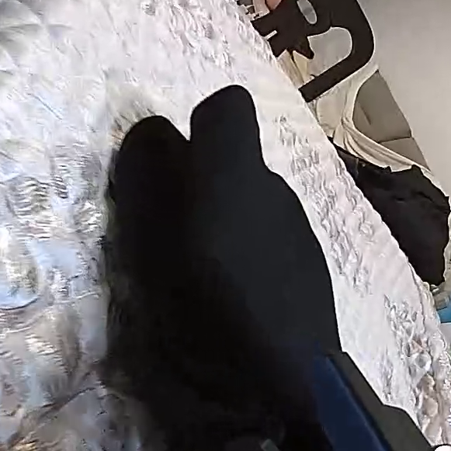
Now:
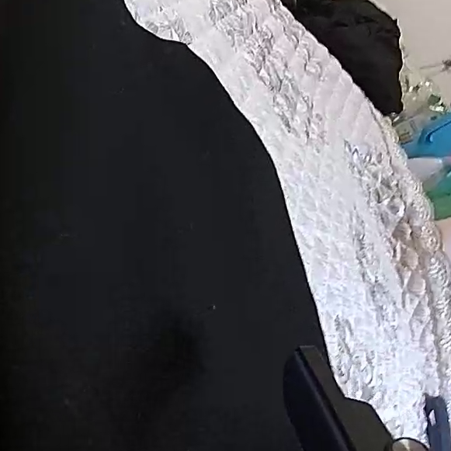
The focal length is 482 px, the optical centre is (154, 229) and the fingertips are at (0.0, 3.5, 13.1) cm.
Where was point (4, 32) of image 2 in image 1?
[201, 142]
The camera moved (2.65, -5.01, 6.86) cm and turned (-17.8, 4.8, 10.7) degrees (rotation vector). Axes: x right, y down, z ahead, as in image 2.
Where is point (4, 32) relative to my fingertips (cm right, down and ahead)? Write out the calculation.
Match in image 1: (201, 142)
Lens distortion: too large to triangulate
Estimated depth ≈ 11.5 cm
Right of the camera ≈ -4.0 cm
Down from the camera ≈ -5.2 cm
Offset = (right, down, depth) - fingertips = (-4.0, -5.2, 11.5) - (0.0, 3.5, 13.1) = (-4.0, -8.7, -1.6) cm
Would closing now pinch that exact spot? no
